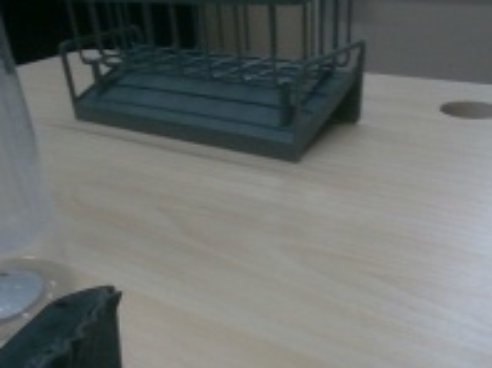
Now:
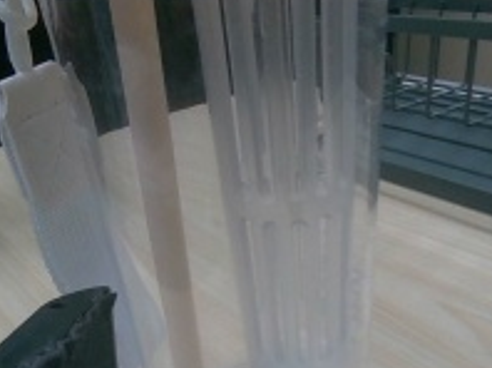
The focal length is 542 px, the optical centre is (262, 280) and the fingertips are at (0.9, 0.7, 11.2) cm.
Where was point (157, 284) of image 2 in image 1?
out of view
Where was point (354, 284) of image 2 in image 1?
[32, 159]
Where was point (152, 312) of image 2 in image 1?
out of view
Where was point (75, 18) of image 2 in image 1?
out of view
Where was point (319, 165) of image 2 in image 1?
out of view
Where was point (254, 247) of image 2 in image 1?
out of view
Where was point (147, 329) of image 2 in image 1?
out of view
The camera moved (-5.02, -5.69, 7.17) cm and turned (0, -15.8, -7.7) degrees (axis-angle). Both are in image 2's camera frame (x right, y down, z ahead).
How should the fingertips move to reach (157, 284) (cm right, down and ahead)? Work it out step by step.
Same point in image 1: out of view, so can't triangulate
Depth ≈ 14.3 cm
Right of the camera = (x - centre x) × depth / focal length = (157 - 262) × 14.3 / 542 = -2.8 cm
Down from the camera = (y - centre y) × depth / focal length = (284 - 280) × 14.3 / 542 = 0.1 cm
From the fingertips = (right, down, depth) - fingertips = (-2.8, 0.1, 14.3) - (0.9, 0.7, 11.2) = (-3.7, -0.6, 3.1) cm
Between the fingers? no
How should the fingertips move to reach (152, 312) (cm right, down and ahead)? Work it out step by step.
Same point in image 1: out of view, so can't triangulate
Depth ≈ 15.1 cm
Right of the camera = (x - centre x) × depth / focal length = (152 - 262) × 15.1 / 542 = -3.1 cm
Down from the camera = (y - centre y) × depth / focal length = (312 - 280) × 15.1 / 542 = 0.9 cm
From the fingertips = (right, down, depth) - fingertips = (-3.1, 0.9, 15.1) - (0.9, 0.7, 11.2) = (-4.0, 0.2, 3.9) cm
Between the fingers? no
